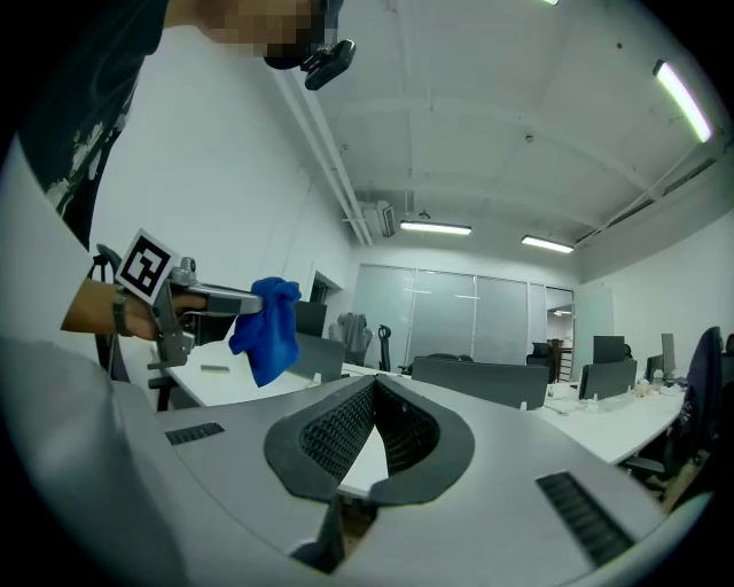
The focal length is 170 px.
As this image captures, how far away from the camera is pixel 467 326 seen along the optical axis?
113.83 inches

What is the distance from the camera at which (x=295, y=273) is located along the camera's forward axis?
1.905 m

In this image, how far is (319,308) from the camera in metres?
1.108

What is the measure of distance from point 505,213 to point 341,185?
3.148 metres

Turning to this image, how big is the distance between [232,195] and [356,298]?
2585 millimetres

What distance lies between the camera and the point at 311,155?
5.823 feet

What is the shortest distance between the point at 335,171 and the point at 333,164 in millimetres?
202

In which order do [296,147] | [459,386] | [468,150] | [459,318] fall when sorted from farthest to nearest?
[459,318]
[468,150]
[296,147]
[459,386]

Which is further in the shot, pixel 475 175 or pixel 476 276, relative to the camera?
pixel 476 276

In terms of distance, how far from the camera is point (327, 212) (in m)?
2.410

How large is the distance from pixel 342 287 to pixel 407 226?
1.654 m

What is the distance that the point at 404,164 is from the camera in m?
2.296

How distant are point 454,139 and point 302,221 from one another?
224.6 centimetres

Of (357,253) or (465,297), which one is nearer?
(465,297)

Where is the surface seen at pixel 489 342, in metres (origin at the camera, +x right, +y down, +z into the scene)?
(2.078, 0.928, 2.770)

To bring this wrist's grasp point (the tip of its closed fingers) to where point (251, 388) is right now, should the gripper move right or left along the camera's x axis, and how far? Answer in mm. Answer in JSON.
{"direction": "left", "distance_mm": 530}

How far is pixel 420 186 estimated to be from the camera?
8.106 ft

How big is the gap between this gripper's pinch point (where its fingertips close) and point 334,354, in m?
0.868

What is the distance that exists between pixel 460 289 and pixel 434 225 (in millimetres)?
1312

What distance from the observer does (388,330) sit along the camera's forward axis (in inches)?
83.81

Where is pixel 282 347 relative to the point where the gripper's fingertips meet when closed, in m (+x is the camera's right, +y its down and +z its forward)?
(-0.130, 0.030, 0.122)

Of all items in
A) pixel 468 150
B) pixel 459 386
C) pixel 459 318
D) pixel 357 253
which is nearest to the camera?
pixel 459 386

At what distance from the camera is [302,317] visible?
3.667 feet

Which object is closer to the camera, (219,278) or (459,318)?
(219,278)

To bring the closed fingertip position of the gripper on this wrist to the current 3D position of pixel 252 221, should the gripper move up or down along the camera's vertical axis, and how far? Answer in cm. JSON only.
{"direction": "up", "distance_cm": 64.7}

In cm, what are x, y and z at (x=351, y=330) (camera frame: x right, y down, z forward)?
(-27.2, 44.1, 190.6)

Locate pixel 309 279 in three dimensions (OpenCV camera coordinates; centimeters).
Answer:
(-87.5, -16.5, 217.8)
